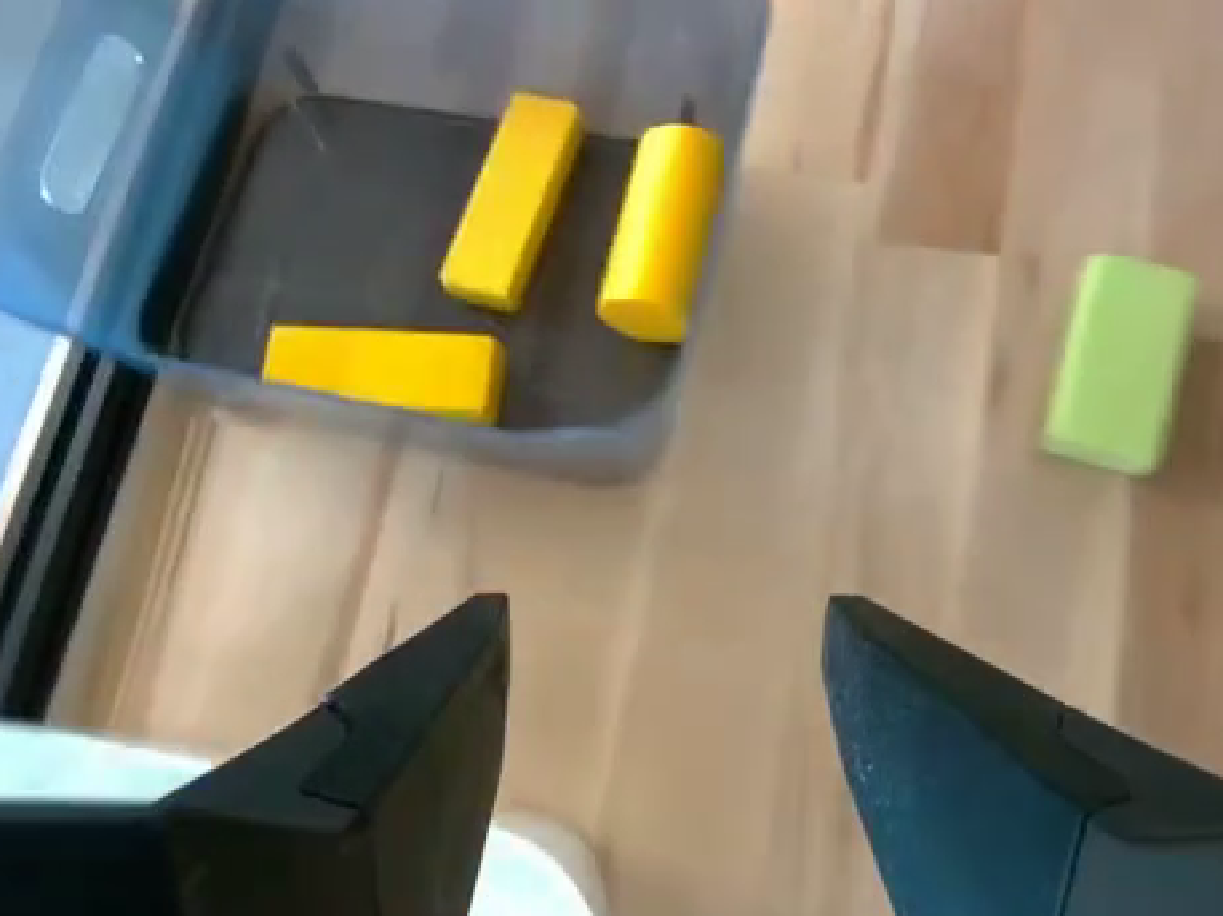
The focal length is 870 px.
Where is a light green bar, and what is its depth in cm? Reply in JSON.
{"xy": [1125, 343], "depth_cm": 24.7}
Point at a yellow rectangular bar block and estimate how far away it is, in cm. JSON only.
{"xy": [484, 268], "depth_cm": 27.2}
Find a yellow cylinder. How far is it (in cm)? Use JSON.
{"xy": [668, 204], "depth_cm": 25.8}
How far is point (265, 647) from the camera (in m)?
0.272
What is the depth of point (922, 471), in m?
0.257
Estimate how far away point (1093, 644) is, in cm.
23.9
